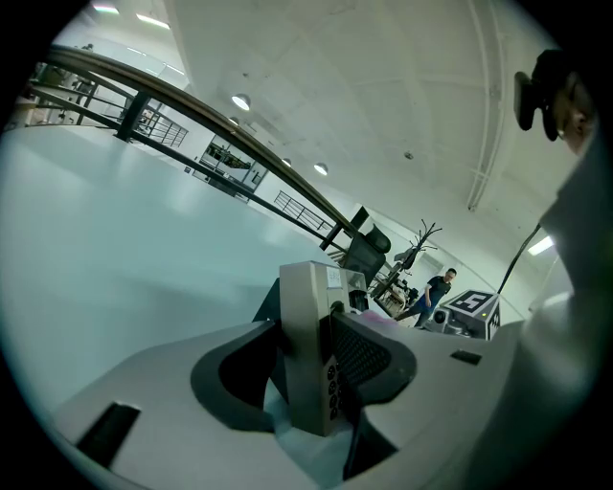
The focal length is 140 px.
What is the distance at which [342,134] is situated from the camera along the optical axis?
11.202 ft

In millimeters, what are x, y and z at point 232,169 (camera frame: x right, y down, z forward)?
(-3222, -3207, 5417)

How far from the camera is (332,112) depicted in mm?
2838

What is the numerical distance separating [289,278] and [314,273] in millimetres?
19

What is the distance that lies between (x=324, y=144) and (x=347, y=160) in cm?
93.6

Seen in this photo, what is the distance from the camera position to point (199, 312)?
119 mm

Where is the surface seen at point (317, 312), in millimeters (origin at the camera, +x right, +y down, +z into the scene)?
(7, 49, 97)

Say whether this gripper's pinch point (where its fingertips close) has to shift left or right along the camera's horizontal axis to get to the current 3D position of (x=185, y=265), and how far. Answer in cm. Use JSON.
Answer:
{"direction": "left", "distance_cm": 16.3}

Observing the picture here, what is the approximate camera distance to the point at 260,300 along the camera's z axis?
196 millimetres

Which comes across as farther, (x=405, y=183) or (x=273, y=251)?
(x=405, y=183)

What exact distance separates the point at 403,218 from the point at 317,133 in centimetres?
363.1

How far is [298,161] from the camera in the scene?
5.85 metres

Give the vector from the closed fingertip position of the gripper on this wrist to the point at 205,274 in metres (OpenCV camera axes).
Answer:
(-0.142, -0.014, 0.055)

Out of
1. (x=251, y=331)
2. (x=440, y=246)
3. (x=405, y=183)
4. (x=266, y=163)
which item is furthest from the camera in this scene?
(x=405, y=183)

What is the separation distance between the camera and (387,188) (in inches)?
152.95

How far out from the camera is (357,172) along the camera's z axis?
442.6 centimetres

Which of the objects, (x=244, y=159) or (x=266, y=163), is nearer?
(x=266, y=163)

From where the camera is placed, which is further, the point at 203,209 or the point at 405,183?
the point at 405,183

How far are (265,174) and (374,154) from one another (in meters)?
4.43

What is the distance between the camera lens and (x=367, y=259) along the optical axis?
129.5cm

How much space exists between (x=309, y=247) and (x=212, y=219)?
46.3 centimetres

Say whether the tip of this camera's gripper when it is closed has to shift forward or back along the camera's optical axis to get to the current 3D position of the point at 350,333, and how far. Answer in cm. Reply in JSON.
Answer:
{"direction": "back", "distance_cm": 2.9}

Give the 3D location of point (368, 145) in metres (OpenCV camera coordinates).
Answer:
(1.643, -2.656, 3.289)

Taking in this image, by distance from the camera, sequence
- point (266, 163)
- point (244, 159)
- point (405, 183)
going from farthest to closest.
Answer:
point (244, 159) → point (405, 183) → point (266, 163)

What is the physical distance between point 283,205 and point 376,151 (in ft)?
13.88

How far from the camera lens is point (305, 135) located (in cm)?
424.3

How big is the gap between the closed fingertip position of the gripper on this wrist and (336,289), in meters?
0.02
